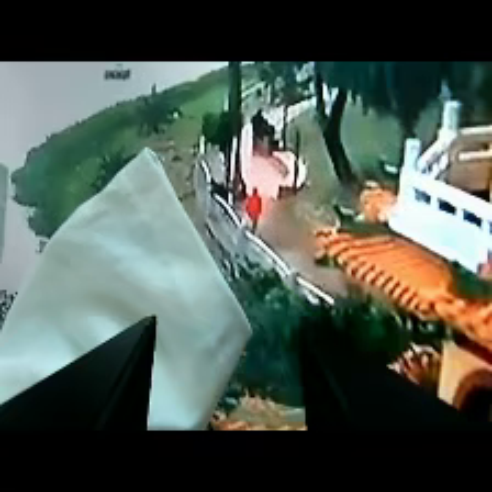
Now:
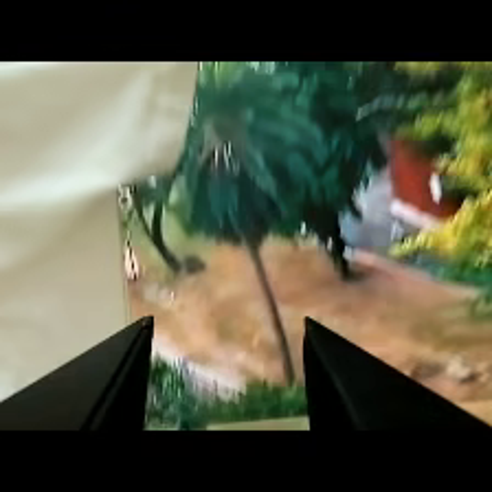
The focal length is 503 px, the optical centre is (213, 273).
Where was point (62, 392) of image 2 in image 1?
on the gripper
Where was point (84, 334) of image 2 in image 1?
out of view
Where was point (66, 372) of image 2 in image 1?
on the gripper
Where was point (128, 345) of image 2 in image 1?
on the gripper
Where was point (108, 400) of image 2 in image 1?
on the gripper
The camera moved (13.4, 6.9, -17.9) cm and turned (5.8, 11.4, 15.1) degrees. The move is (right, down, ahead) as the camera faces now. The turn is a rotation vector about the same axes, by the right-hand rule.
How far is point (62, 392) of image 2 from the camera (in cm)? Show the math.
In image 1: it moves with the camera, so can't triangulate
Depth by eye ≈ 11.1 cm
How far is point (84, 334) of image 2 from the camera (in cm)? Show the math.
In image 1: out of view, so can't triangulate
Depth by eye ≈ 37.7 cm
